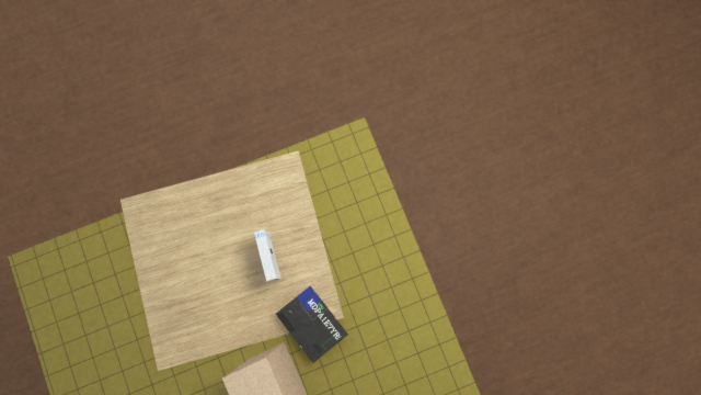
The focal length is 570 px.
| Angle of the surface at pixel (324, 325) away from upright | 90 deg |
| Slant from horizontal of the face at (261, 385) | 0 deg |
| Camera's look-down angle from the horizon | 81 deg |
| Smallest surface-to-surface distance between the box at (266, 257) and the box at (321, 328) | 0.05 m |
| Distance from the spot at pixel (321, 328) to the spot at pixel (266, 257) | 0.18 m |
